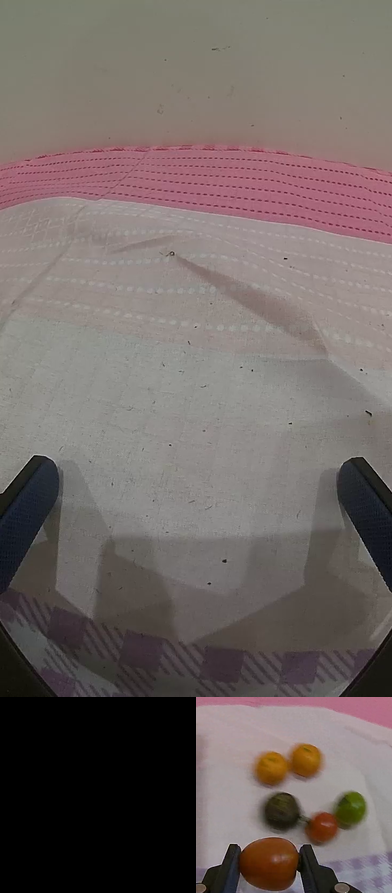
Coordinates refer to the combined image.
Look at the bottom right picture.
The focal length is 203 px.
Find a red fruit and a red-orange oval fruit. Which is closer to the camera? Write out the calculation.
Red fruit: at (321, 827), depth ≈ 18.8 cm
Red-orange oval fruit: at (269, 864), depth ≈ 10.2 cm
Comparison: 10.2 < 18.8
Closer to the camera: red-orange oval fruit
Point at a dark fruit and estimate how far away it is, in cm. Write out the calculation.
Location: (281, 810)
Edge pixels: (275, 794), (288, 829)
Apparent span = √((288 − 275)² + (829 − 794)²) = 37 px
Actual span ≈ 3.7 cm
Depth = focal length × actual span ÷ apparent span = 203 × 3.7 ÷ 37 = 20.3 cm
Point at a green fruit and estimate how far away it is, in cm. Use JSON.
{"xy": [351, 807], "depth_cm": 19.8}
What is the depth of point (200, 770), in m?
0.23
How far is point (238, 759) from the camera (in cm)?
24.7
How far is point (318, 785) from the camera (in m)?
0.24
